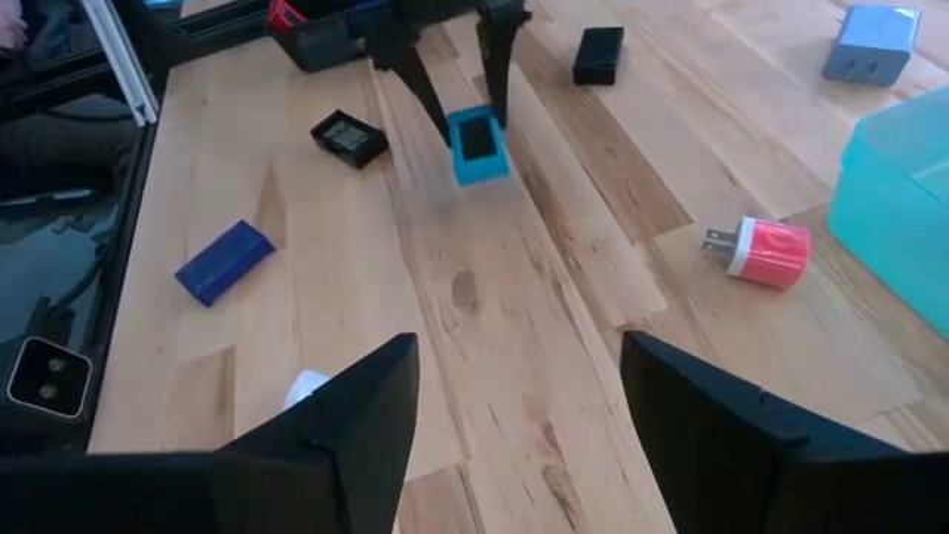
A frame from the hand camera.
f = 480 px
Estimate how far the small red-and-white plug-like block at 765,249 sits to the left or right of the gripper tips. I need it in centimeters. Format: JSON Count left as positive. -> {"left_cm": -13.9}
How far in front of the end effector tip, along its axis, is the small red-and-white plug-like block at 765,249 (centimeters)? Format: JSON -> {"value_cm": 14.7}
